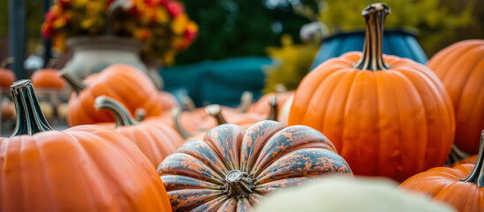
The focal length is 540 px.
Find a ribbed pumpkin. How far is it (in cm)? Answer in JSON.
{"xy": [377, 108], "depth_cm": 100.7}
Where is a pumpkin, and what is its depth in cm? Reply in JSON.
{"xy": [112, 87], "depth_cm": 149.6}
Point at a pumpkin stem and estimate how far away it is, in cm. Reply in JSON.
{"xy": [374, 38], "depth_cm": 105.2}
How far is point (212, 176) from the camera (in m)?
0.862
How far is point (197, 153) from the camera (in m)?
0.889
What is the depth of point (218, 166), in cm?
87.4
